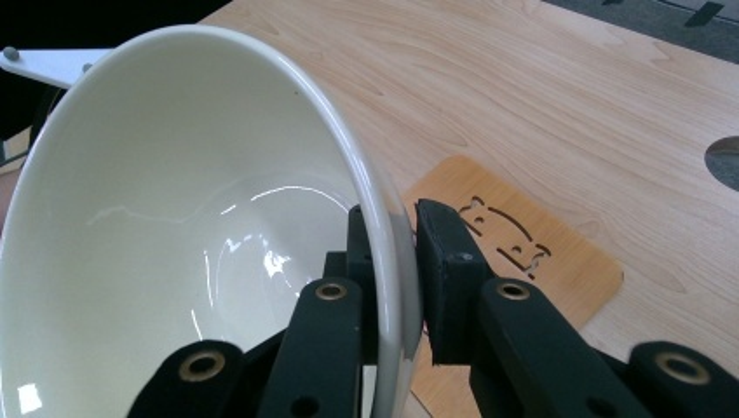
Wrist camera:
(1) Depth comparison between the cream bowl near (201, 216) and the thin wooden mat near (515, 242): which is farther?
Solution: the thin wooden mat
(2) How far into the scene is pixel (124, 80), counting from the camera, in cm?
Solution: 12.6 centimetres
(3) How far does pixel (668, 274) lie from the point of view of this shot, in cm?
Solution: 21.6 centimetres
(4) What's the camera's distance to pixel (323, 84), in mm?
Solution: 368 millimetres
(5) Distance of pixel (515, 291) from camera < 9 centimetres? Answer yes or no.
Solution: yes
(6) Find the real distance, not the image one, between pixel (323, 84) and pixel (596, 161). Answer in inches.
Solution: 9.7 inches
